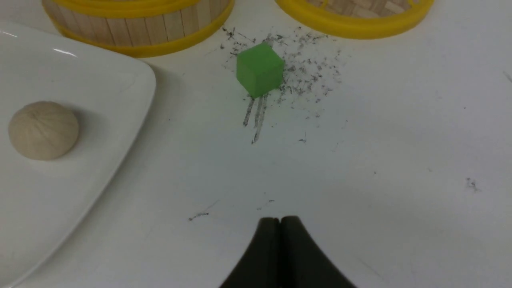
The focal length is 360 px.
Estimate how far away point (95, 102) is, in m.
0.349
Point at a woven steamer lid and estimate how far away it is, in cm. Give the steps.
Position in the image: (358, 19)
Edge pixels: (295, 19), (422, 19)
Size in the image = 422 − 295 = 127 px
True size ≈ 14.9 cm
Depth = focal length × true size / size in the image = 360 × 14.9 / 127 = 42.2 cm
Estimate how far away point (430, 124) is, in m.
0.363
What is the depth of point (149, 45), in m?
0.378
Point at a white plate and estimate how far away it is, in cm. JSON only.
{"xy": [59, 70], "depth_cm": 36.7}
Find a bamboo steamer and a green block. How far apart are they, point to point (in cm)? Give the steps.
Bamboo steamer: at (141, 28), depth ≈ 35.8 cm
Green block: at (260, 64), depth ≈ 34.6 cm
Gap in the image plane ≈ 12.3 cm
Depth gap = 35.8 − 34.6 = 1.2 cm
Straight-line distance = √(gap in the image plane² + depth gap²) = √(12.3² + 1.2²) = 12.4 cm
